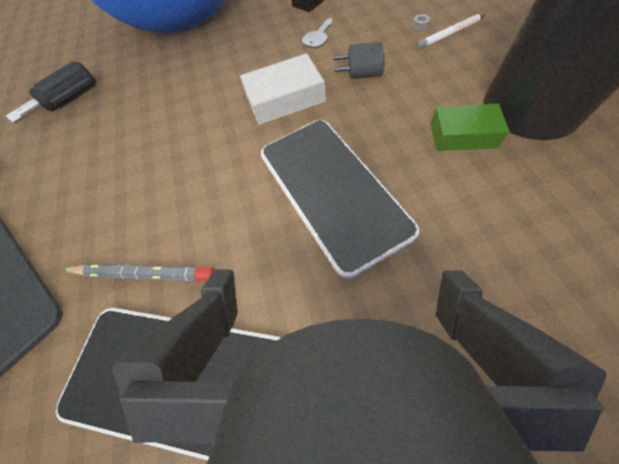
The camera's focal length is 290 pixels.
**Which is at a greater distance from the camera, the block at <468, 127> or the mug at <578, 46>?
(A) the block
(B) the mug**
A

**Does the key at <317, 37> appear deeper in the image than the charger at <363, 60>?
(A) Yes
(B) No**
A

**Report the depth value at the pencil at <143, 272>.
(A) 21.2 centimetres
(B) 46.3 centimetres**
A

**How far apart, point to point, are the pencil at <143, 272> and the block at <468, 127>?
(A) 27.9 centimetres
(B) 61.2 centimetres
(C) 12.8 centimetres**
A

